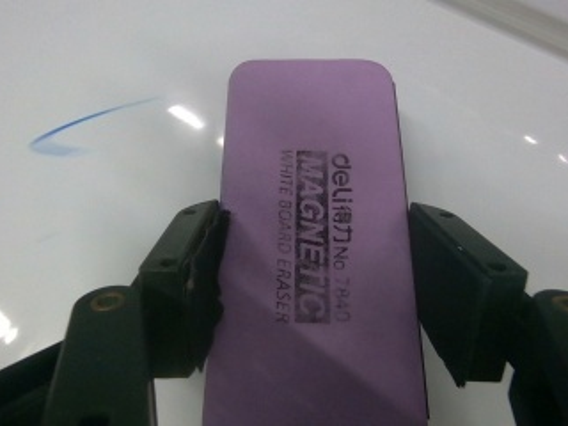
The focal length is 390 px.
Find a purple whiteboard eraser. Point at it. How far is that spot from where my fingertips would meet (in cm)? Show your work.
Where the fingertips would meet: at (305, 235), depth: about 11.2 cm
Purple whiteboard eraser: at (315, 359), depth: about 8.1 cm
Ahead = object depth - fingertip depth = 8.1 - 11.2 = -3.1 cm
Right of the fingertips: about 0.0 cm
Down from the fingertips: about 2.4 cm
Total distance = sqrt(ahead^2 + right^2 + down^2) = sqrt((-3.1)^2 + 0.0^2 + 2.4^2) = 3.9 cm
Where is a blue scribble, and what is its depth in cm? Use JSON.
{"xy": [43, 146], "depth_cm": 14.1}
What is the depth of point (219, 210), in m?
0.092
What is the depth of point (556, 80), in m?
0.149
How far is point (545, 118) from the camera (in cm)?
14.3
